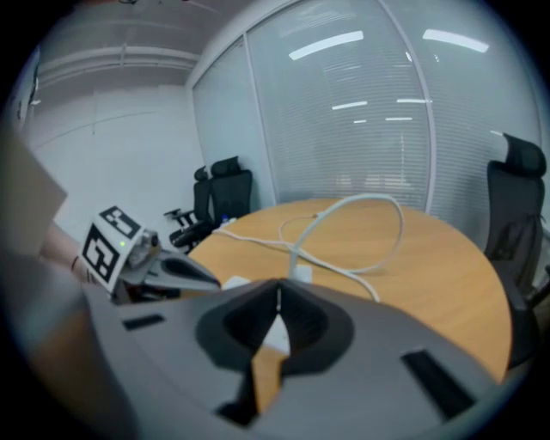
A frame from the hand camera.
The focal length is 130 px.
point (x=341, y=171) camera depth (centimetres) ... 71.8
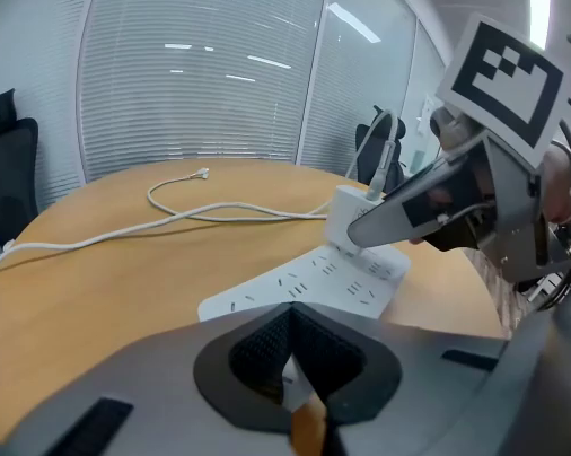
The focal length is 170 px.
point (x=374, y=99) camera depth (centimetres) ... 95.4
